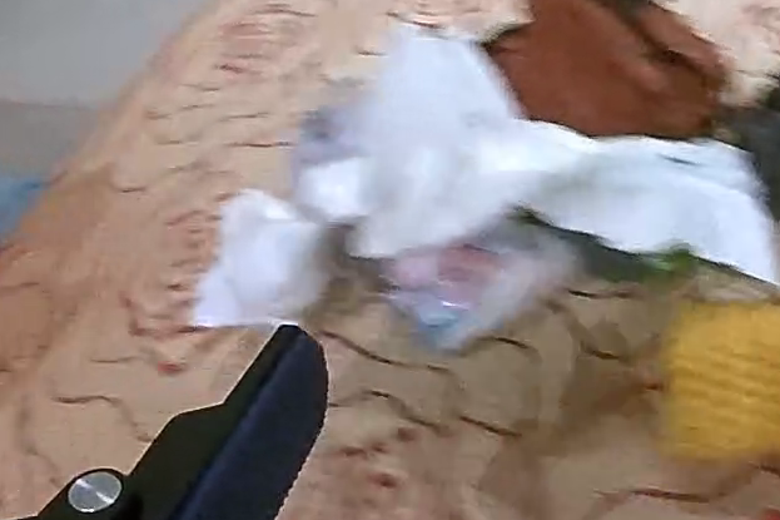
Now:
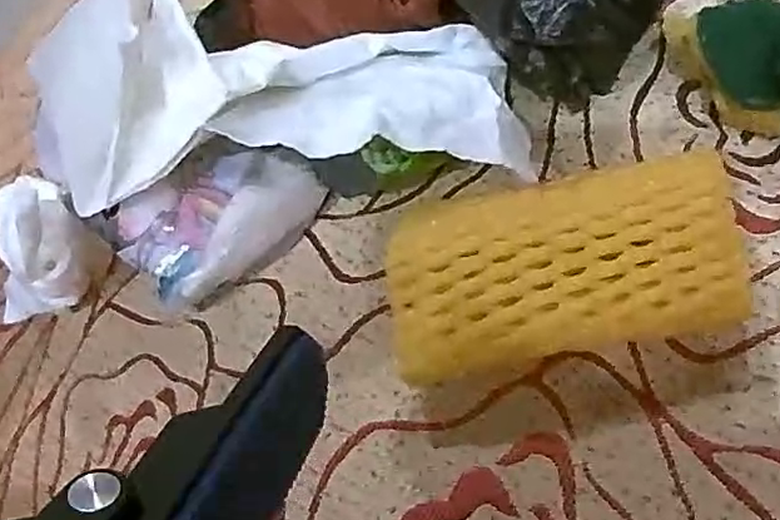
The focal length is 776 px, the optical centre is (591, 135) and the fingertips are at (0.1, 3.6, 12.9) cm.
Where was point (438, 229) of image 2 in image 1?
[718, 331]
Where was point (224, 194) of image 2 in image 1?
[497, 259]
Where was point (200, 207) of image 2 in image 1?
[470, 266]
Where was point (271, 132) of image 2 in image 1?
[574, 217]
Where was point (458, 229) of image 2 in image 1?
[736, 334]
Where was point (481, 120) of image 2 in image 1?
[753, 239]
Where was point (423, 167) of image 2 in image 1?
[693, 269]
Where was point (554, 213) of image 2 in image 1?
out of view
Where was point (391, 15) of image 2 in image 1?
[656, 120]
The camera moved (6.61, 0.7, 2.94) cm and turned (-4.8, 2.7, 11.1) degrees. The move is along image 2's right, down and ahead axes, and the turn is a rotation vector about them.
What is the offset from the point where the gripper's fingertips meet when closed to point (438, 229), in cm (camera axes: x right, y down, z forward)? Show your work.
Same point in image 1: (718, 331)
Lens distortion: small
Without the rotation = (718, 331) rotated by (4.8, -2.7, -11.1) degrees = (707, 239)
Disparity in x = 707 - 438 = 269 px
Pixels from centre = 707 - 591 = 116 px
Depth = (focal length * move right - pixels from centre * move ahead) / disparity = (776 * 6.61 - 116 * 2.94) / 269 = (5129.36 - 341.04) / 269 = 4788.32 / 269 = 17.8 cm
Right of the camera = (x - centre x) * depth / focal length = (438 - 591) * 17.8 / 776 = -3.5 cm
Down from the camera = (y - centre y) * depth / focal length = (229 - 135) * 17.8 / 776 = 2.2 cm
Offset = (right, down, depth) - fingertips = (-3.5, 2.2, 17.8) - (0.1, 3.6, 12.9) = (-3.6, -1.4, 4.9) cm
Between the fingers? no
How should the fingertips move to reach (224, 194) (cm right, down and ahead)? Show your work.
Same point in image 1: (497, 259)
Lens distortion: too large to triangulate
Depth: about 18.3 cm
Right of the camera: about -9.4 cm
Down from the camera: about 1.5 cm
Offset = (right, down, depth) - fingertips = (-9.4, 1.5, 18.3) - (0.1, 3.6, 12.9) = (-9.5, -2.1, 5.4) cm
Between the fingers? no
